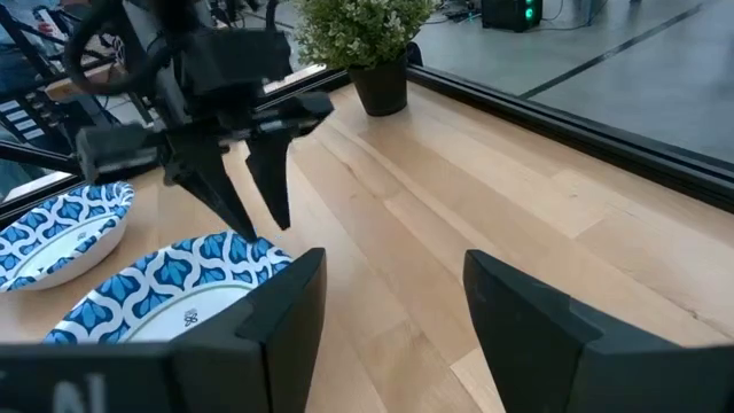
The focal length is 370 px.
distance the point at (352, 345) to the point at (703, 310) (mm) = 223
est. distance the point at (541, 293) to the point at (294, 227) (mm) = 335
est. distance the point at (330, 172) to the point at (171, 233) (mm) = 205
